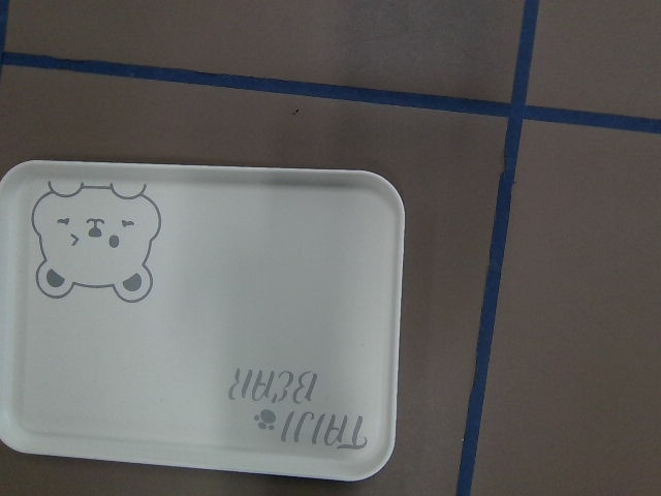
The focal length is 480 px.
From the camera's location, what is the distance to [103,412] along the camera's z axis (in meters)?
0.366

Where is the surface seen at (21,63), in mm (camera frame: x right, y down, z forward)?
(-243, -143, 371)

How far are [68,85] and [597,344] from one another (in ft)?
1.446

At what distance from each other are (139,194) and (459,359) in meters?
0.269

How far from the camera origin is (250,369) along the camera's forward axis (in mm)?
359

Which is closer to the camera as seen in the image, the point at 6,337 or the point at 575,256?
the point at 575,256

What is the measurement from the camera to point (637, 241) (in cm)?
34.0

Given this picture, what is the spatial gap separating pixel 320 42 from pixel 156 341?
257mm

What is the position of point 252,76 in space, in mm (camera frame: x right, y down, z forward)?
(-60, -127, 359)

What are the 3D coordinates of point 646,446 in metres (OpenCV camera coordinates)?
(0.225, 0.144, 0.340)

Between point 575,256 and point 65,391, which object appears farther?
point 65,391

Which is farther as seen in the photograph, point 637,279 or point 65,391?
point 65,391

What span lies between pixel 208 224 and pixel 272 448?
17.5 centimetres

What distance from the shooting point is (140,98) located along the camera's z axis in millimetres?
365

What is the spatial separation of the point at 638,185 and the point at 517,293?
0.377 feet

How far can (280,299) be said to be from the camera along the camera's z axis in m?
0.357

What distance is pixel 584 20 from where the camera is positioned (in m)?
0.342

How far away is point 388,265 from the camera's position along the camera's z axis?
0.350 metres

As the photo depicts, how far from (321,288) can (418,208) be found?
0.305 ft

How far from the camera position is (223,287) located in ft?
1.182

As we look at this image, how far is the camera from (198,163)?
1.187 feet
